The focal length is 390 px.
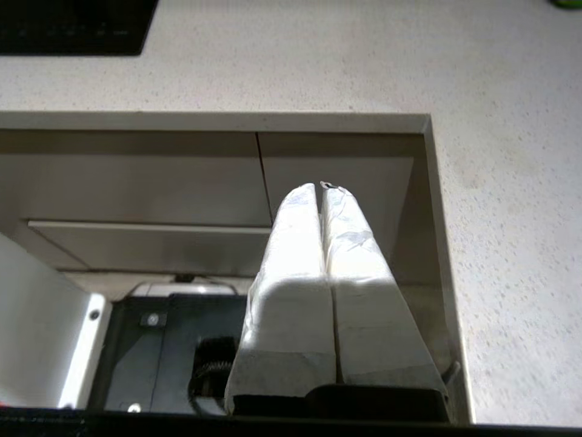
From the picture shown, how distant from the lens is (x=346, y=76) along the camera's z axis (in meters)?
0.507

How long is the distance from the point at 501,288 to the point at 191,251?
0.714m

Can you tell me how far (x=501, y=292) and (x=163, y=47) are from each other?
0.536 meters

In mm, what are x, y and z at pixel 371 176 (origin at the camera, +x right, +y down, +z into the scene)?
(125, -66, 621)

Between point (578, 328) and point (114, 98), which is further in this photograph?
point (114, 98)

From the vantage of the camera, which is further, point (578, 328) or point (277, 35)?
point (277, 35)

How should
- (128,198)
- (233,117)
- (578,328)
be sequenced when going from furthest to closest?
(128,198) > (233,117) > (578,328)

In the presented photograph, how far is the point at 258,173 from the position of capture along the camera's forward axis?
25.00 inches

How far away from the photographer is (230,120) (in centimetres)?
50.8

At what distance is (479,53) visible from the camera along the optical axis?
517 mm

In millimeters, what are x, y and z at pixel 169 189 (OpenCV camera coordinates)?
(-220, -53, 696)

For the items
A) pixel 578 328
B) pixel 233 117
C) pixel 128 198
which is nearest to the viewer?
pixel 578 328

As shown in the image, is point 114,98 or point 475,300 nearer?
point 475,300

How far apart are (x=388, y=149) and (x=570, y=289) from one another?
275 millimetres

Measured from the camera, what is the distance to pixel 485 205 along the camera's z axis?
426 mm

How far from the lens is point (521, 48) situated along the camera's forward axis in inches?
20.61

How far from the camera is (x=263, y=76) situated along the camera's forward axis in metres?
0.520

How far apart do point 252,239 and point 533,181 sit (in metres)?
0.551

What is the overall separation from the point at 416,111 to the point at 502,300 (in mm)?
239

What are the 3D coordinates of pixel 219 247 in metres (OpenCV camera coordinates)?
(-0.168, 0.068, 0.907)

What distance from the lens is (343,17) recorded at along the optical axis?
21.86 inches

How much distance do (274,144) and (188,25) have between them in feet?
0.738

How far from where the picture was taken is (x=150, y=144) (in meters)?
0.571
